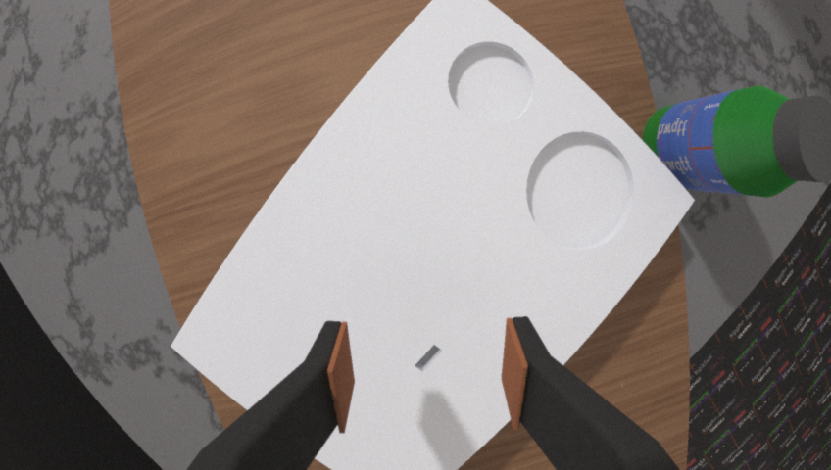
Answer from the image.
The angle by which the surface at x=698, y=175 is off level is 90 deg.
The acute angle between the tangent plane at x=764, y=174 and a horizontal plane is 65 deg.
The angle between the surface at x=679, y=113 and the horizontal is 90 deg.
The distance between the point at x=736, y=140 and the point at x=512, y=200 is 4 in.
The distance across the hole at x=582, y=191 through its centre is 2 in.
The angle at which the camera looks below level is 82 deg.
